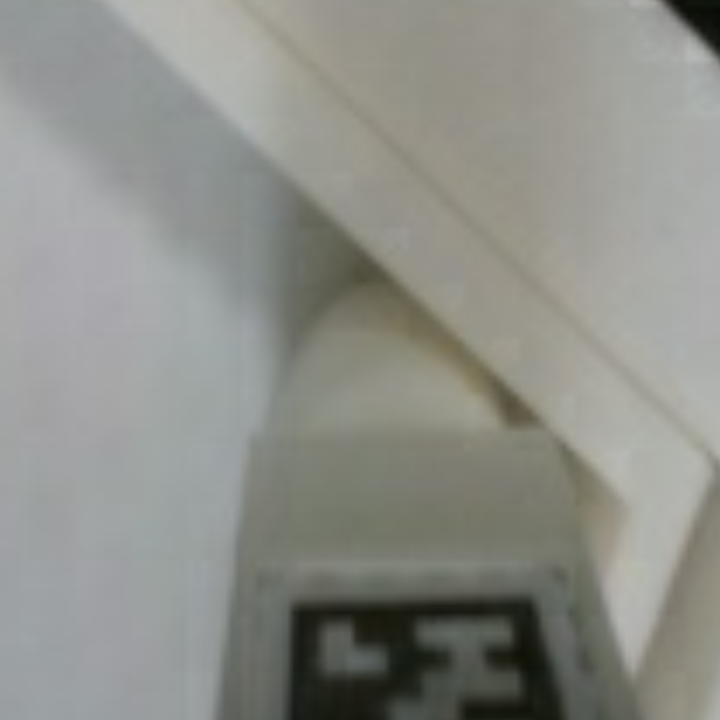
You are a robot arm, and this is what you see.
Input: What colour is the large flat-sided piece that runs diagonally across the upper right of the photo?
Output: Off-white.
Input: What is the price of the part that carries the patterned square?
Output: The photo cannot show its price.
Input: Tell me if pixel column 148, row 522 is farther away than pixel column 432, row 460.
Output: yes
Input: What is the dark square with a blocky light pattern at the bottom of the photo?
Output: It is a printed fiducial marker, partly cut off by the edge of the photo.
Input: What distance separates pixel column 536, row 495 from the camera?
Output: approximately 0.096 m
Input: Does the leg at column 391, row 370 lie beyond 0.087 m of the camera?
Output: yes
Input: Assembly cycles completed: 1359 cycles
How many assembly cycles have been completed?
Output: 1359 cycles.
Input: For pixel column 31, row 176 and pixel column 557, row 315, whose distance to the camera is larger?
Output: pixel column 31, row 176
